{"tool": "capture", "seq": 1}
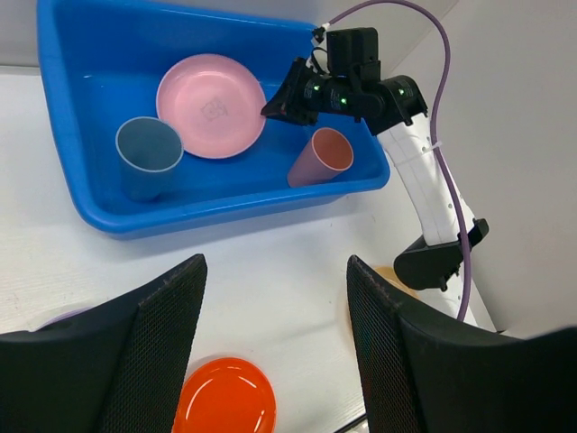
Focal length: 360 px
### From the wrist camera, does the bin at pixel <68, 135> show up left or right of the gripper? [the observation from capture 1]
left

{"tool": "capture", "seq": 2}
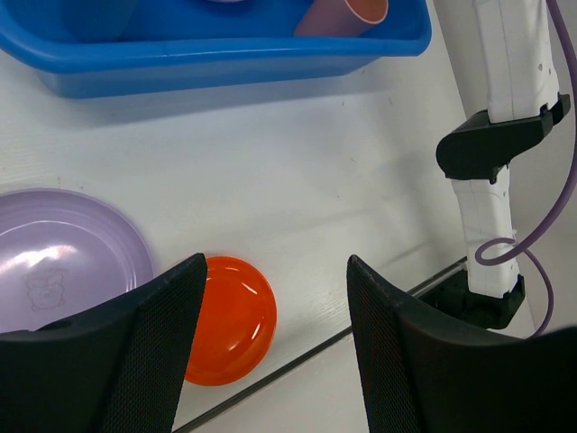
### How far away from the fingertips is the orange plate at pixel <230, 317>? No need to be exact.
around 31 cm

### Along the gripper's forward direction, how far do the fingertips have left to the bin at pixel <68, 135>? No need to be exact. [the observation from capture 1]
around 26 cm

